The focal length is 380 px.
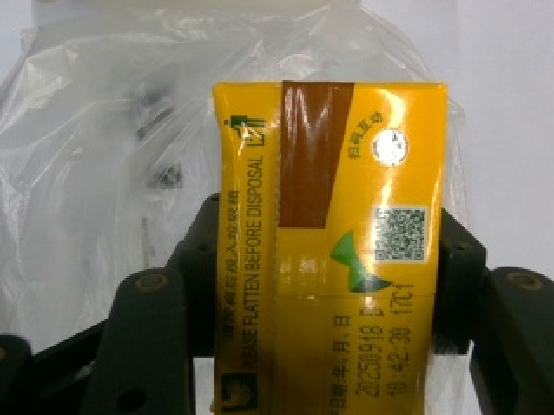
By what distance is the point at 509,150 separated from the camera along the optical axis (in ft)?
0.82

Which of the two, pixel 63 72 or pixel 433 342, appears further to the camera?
pixel 63 72

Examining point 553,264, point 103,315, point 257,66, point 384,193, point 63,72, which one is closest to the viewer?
point 384,193

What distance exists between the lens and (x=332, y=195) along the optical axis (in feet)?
0.23

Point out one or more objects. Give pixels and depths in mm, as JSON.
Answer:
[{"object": "carton", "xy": [330, 250], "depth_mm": 69}, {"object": "bag", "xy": [91, 164], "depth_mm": 197}]

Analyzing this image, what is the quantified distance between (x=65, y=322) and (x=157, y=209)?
85mm

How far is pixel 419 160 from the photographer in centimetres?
6.9

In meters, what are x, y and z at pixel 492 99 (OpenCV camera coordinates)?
(0.146, -0.073, 0.248)

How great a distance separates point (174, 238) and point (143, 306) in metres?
0.18

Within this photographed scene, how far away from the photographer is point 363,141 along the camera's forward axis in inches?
2.72

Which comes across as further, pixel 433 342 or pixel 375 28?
pixel 375 28

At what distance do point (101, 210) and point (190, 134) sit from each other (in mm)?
70

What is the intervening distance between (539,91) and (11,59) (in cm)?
34.3

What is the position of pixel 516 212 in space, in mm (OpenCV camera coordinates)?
(166, 4, 252)

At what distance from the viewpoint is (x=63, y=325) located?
229 millimetres

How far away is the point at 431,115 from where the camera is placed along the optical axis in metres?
0.07

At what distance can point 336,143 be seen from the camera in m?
0.07

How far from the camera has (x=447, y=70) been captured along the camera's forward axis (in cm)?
24.6
